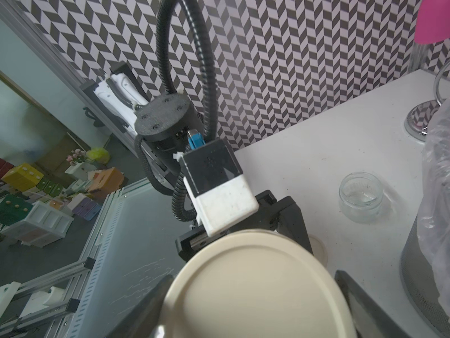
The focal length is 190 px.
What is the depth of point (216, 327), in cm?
7.7
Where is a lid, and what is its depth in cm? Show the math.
Pixel: (254, 286)
Edges: (172, 283), (335, 283)
Apparent size = 335 − 172 = 163 px
Actual size ≈ 6.6 cm
Distance = focal length × actual size ÷ apparent size = 190 × 6.6 ÷ 163 = 7.7 cm
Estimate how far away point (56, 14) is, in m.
0.44
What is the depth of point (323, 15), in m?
0.52
